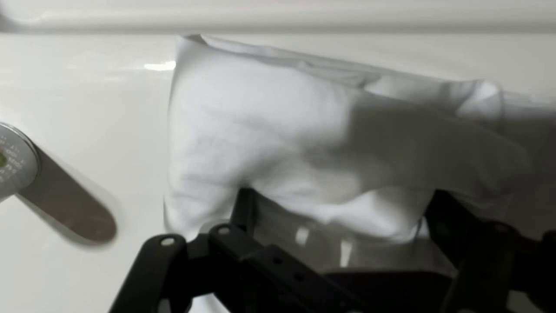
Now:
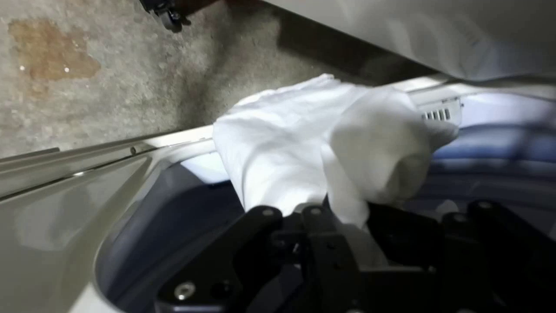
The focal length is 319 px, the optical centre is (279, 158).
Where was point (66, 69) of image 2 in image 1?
out of view
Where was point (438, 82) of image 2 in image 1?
out of view
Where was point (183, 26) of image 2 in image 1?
out of view
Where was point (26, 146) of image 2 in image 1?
out of view
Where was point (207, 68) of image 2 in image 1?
out of view
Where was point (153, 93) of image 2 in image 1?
out of view
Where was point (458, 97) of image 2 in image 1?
out of view
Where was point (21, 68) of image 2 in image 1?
out of view
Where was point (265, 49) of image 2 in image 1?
out of view
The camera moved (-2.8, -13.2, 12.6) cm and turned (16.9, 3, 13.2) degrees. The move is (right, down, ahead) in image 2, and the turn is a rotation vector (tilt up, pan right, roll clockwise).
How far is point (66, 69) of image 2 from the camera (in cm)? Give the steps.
Match in image 1: out of view, so can't triangulate
Depth ≈ 85.7 cm
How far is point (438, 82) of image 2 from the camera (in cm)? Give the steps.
Match in image 1: out of view, so can't triangulate
Depth ≈ 46.8 cm
